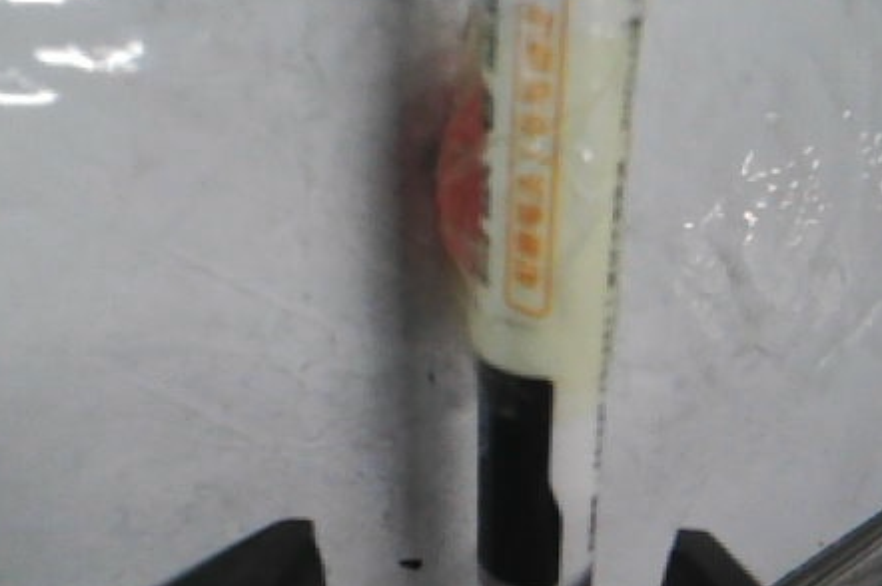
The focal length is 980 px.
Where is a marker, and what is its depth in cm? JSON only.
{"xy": [561, 6], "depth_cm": 9.3}
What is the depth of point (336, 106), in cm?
11.5
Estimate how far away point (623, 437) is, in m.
0.174
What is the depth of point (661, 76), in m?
0.148
